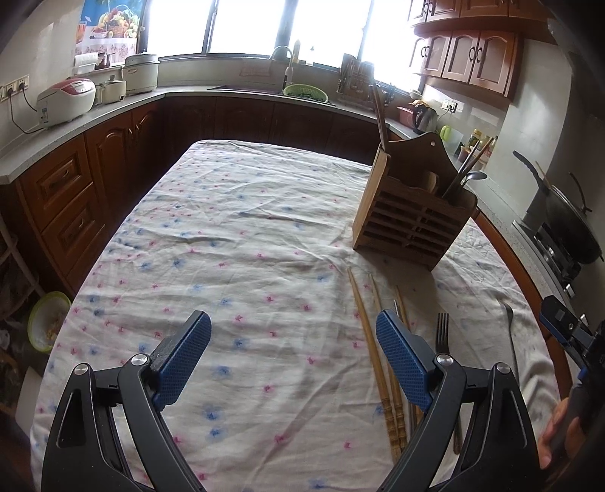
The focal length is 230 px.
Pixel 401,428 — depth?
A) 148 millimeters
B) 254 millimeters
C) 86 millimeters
A)
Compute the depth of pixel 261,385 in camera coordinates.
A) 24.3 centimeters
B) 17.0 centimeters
B)
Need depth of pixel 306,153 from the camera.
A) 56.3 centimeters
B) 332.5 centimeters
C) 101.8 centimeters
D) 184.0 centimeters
A)
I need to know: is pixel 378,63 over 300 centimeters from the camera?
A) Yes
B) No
B)
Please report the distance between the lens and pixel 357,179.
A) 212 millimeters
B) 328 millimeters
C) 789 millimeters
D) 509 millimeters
D)
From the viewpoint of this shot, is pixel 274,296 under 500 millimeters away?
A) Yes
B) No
A)
